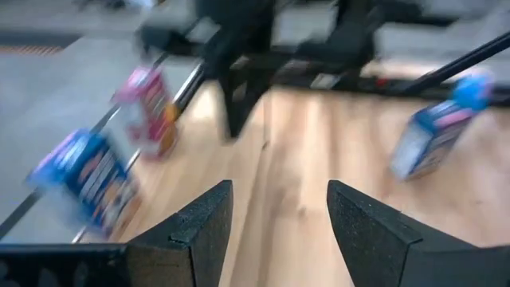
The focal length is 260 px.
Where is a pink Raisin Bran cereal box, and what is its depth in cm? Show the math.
Pixel: (147, 111)
Endpoints: (132, 74), (164, 155)
Size in pixels = sqrt((164 - 132)^2 + (155 - 74)^2) = 87 px
True size ≈ 12.5 cm
Distance from the camera = focal length * true size / size in pixels = 260 * 12.5 / 87 = 37.4 cm
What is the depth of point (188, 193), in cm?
36.6
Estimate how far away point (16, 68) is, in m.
2.50
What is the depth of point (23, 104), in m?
2.08
